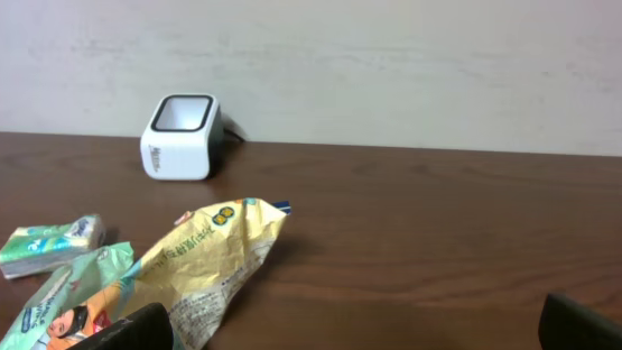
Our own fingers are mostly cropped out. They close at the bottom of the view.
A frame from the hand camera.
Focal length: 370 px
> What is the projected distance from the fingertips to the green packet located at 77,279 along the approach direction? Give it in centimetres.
15.0
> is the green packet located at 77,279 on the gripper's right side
no
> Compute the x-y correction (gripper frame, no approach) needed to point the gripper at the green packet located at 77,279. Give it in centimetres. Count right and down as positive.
[-20.5, 9.7]
